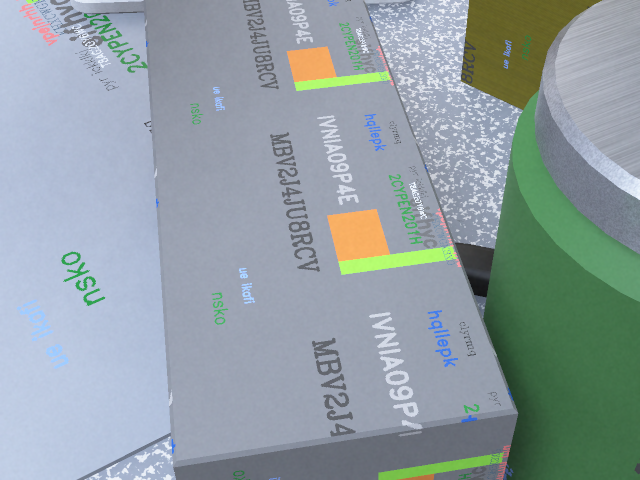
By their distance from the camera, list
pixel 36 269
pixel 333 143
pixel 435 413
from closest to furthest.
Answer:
pixel 435 413
pixel 333 143
pixel 36 269

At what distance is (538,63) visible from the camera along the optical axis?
338mm

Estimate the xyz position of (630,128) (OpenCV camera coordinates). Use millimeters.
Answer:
(55, -20, 164)

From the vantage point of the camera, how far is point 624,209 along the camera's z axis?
158 mm

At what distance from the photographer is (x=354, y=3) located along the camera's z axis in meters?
0.28

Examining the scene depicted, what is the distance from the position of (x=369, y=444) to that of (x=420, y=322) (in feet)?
0.10

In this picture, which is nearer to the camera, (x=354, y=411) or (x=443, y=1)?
(x=354, y=411)

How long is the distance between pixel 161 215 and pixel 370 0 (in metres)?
0.22

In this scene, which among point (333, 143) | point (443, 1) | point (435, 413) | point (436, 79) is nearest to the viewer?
point (435, 413)

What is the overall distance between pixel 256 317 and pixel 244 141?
5.8cm

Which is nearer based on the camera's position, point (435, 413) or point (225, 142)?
point (435, 413)

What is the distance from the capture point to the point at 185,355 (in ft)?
0.62

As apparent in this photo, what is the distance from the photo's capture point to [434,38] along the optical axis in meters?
0.39

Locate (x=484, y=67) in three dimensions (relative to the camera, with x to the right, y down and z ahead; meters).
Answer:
(0.063, -0.066, 0.356)

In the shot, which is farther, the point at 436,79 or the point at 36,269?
the point at 436,79

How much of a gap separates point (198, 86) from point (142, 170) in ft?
0.29

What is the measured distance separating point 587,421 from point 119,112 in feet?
0.75

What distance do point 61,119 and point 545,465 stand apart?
0.753 feet

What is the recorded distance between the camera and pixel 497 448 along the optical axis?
18.8 centimetres

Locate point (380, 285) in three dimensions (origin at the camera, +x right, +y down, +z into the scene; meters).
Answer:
(0.013, 0.010, 0.202)

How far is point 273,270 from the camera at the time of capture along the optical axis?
206mm

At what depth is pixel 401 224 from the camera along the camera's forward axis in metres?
0.21

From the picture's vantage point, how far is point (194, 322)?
196 mm
